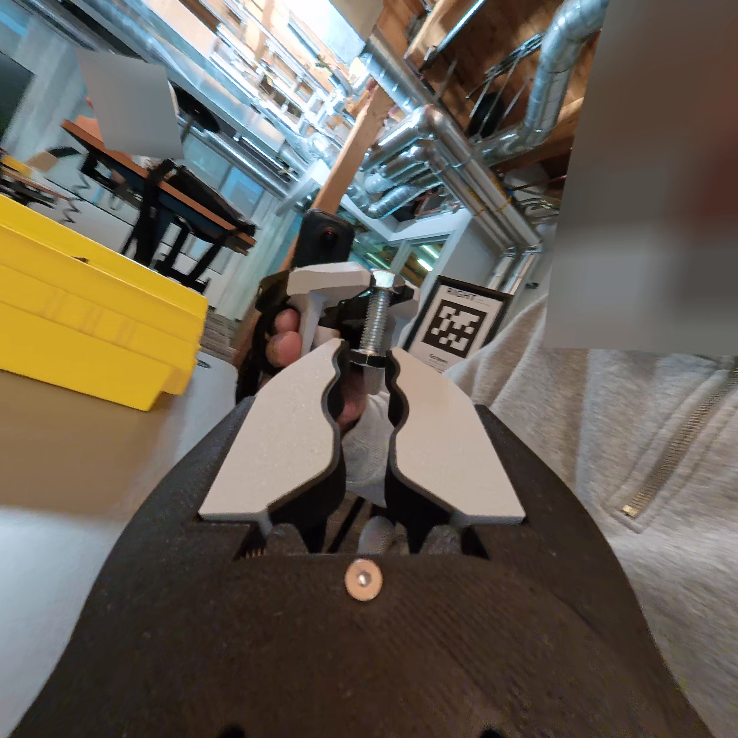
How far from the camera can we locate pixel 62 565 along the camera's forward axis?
138mm

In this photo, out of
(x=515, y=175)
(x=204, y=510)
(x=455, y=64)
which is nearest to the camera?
(x=204, y=510)

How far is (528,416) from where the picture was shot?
28.7 centimetres

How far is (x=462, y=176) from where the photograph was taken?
2.510 meters

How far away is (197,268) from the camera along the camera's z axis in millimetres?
1442

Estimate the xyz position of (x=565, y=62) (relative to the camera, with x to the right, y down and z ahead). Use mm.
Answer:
(1039, -1620, 1637)

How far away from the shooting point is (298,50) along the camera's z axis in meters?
3.152

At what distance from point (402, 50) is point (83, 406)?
3.675 meters

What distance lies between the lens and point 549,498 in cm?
6.7

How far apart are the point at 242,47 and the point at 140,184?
3314mm

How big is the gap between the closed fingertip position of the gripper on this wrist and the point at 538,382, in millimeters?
226

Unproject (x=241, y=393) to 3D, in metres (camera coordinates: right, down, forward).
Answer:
(-0.088, 0.017, 0.214)

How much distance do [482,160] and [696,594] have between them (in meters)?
2.928

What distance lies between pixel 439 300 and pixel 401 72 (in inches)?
88.87

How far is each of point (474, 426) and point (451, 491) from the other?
0.023 meters

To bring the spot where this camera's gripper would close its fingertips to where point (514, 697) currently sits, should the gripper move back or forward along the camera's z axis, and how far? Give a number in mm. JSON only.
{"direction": "back", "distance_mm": 105}

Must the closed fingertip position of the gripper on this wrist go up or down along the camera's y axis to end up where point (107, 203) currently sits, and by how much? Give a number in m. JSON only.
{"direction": "up", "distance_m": 2.538}

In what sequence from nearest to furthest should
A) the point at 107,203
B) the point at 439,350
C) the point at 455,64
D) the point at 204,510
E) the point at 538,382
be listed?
1. the point at 204,510
2. the point at 538,382
3. the point at 439,350
4. the point at 455,64
5. the point at 107,203

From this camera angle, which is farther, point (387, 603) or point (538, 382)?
point (538, 382)

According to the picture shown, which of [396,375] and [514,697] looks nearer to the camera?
[514,697]

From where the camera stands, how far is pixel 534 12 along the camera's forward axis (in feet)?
6.983

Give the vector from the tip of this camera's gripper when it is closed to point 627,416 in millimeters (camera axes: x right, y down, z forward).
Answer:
(195, 45, 88)

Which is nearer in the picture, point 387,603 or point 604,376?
point 387,603

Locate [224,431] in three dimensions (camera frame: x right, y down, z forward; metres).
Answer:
(-0.039, 0.017, 0.083)

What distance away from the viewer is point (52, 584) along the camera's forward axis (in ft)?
0.426

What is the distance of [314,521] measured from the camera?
7.2 centimetres

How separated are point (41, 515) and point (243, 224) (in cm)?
158.9
